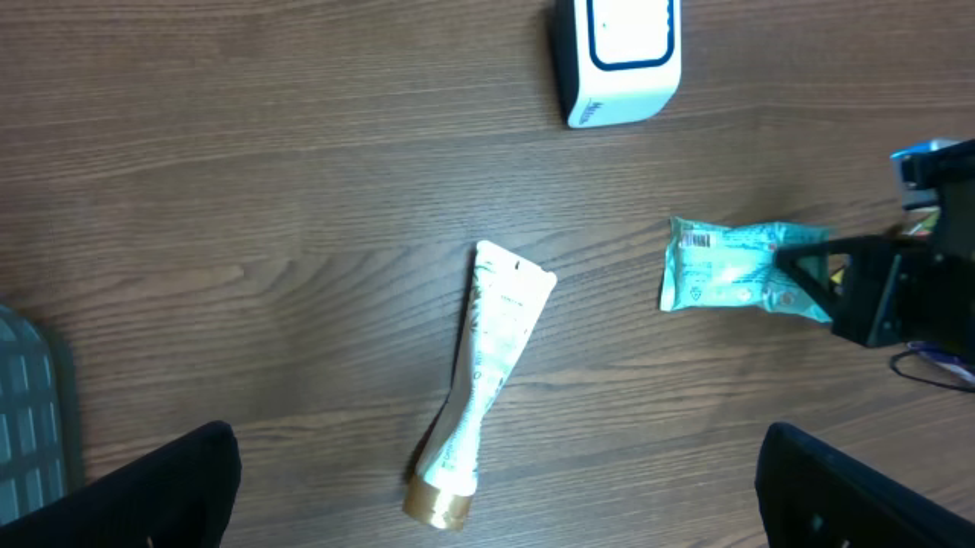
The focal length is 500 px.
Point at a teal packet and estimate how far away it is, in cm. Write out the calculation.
Location: (722, 273)
Opposite edges: (746, 304), (751, 225)
Apparent size = √((751 - 746)² + (304 - 225)²) = 79 px
True size ≈ 6.9 cm
Depth = focal length · true size / apparent size = 500 · 6.9 / 79 = 43.7 cm
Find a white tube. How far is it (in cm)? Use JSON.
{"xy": [512, 283], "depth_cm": 39.4}
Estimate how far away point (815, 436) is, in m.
0.455
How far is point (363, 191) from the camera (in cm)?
40.9
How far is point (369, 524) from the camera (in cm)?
38.7
